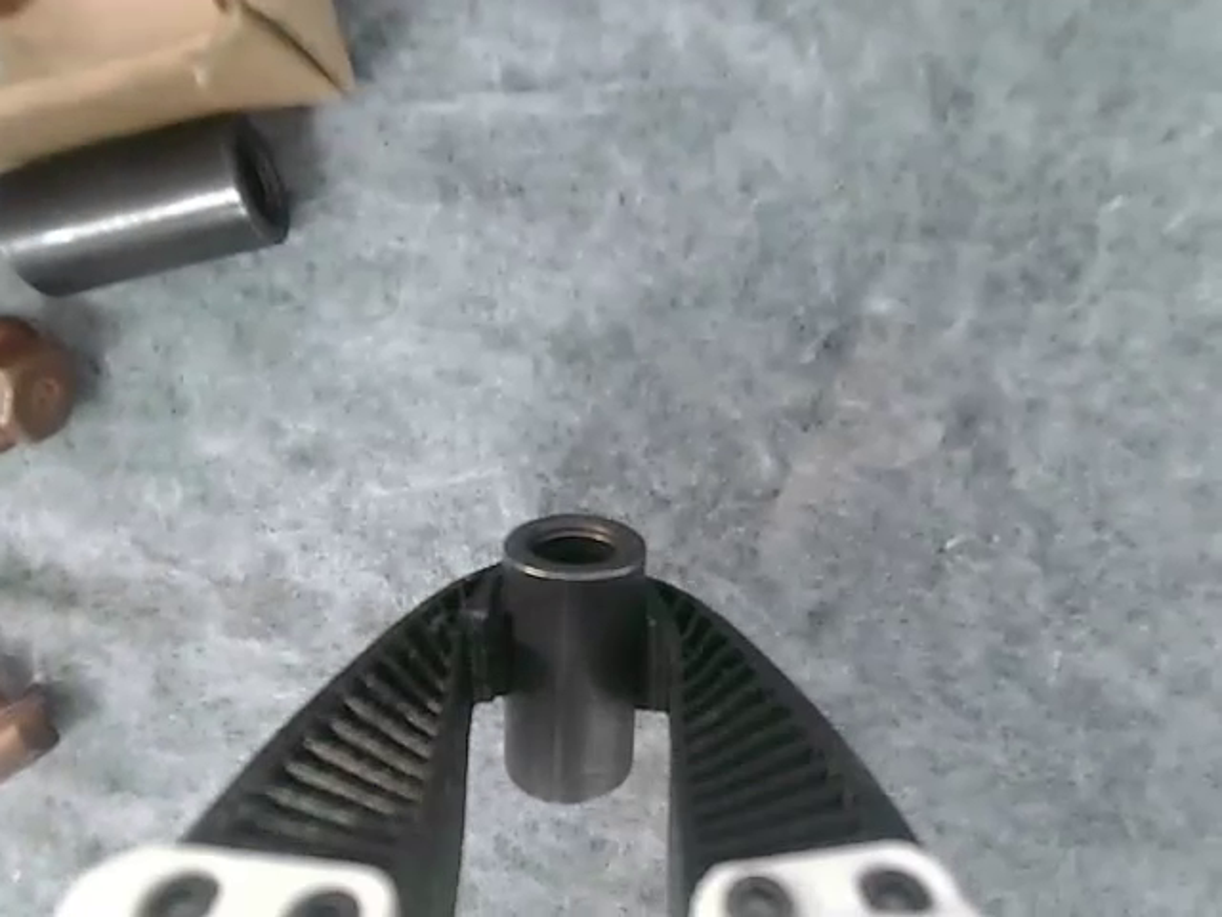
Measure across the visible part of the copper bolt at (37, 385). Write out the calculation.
Real span ≈ 1.7 cm
Edge pixels: (37, 333), (37, 440)
Apparent span = 440 − 333 = 107 px
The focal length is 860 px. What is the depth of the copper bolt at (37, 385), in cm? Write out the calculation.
Distance from the camera = focal length × real span / apparent span = 860 × 1.7 / 107 = 13.7 cm
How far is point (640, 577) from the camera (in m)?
0.11
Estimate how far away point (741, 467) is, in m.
0.14
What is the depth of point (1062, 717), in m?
0.14
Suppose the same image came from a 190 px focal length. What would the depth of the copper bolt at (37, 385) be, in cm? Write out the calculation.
Distance from the camera = focal length × real span / apparent span = 190 × 1.7 / 107 = 3.0 cm
